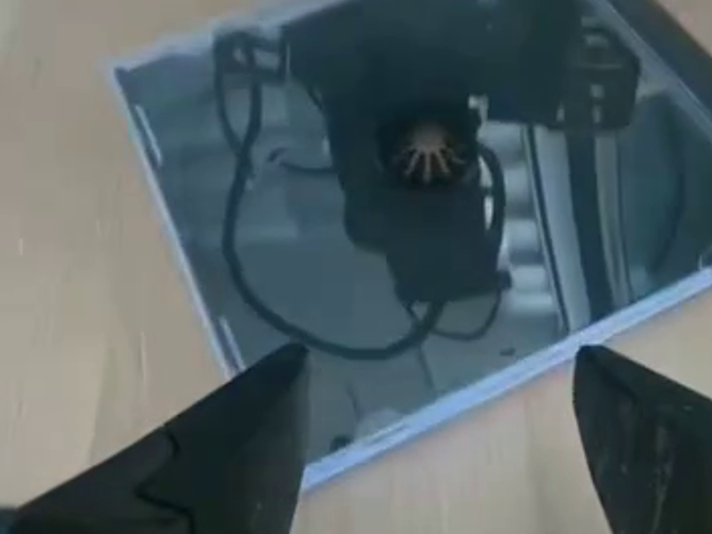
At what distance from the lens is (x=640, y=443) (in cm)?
8.2

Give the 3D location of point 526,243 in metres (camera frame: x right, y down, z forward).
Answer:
(0.042, -0.006, 0.157)

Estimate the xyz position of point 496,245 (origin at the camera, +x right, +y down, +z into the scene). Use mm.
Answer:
(34, -5, 157)

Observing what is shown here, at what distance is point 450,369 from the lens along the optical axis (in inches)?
5.66

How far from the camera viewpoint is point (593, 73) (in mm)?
181

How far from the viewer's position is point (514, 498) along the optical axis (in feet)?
0.423

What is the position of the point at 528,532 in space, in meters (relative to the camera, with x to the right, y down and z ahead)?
(0.034, 0.052, 0.125)

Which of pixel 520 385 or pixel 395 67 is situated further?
pixel 395 67

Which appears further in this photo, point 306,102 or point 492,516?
point 306,102

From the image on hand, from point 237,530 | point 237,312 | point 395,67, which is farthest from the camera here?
point 395,67

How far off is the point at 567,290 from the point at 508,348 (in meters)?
0.021

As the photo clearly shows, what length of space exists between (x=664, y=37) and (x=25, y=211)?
18.4 cm

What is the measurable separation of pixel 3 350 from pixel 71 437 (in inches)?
1.17

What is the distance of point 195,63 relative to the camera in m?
0.196

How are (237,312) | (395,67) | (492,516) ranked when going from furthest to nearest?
1. (395,67)
2. (237,312)
3. (492,516)

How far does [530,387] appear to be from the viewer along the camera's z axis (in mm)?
140

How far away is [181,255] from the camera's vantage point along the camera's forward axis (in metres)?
0.164

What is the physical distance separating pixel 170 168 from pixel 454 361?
9.2 centimetres

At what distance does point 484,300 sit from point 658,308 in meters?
0.040

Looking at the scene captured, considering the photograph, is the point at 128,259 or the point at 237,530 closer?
the point at 237,530

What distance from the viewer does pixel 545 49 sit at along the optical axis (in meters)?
0.186

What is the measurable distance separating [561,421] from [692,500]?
0.066 metres

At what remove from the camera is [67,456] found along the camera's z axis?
0.465 ft
